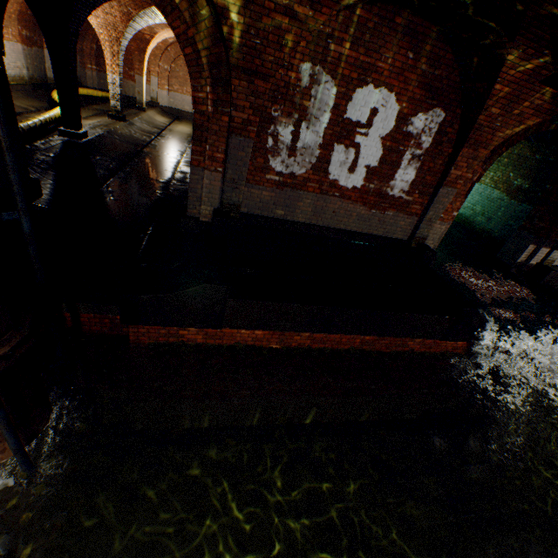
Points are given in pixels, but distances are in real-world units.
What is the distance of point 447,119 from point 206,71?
4.99 meters

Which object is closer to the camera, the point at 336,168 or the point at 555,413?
the point at 336,168

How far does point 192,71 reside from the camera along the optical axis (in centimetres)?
480

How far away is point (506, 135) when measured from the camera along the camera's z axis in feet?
19.4

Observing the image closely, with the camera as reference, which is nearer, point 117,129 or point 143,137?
point 117,129

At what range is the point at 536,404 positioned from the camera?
9977 mm

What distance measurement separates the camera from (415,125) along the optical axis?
5.91 metres

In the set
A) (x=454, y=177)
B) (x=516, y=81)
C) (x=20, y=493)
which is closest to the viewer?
(x=20, y=493)

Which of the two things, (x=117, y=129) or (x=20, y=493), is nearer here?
(x=20, y=493)

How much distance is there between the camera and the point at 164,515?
6.07m

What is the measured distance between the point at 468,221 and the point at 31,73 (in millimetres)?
22293

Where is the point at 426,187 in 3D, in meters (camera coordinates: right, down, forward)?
(3.60, -2.22, 6.80)

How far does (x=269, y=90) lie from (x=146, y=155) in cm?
832

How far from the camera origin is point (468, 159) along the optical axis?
20.6 feet

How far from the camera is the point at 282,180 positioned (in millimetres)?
6105

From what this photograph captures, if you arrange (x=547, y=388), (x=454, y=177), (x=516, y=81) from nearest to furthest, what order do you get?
(x=516, y=81) < (x=454, y=177) < (x=547, y=388)

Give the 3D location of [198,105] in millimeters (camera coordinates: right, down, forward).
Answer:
(-1469, -3168, 5082)

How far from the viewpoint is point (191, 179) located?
5.82 meters

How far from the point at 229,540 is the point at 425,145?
31.7ft

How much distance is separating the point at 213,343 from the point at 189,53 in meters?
5.08

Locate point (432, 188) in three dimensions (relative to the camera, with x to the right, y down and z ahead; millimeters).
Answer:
(3775, -2214, 6844)

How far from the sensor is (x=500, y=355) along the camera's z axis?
7.52m

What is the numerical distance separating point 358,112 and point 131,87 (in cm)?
2260
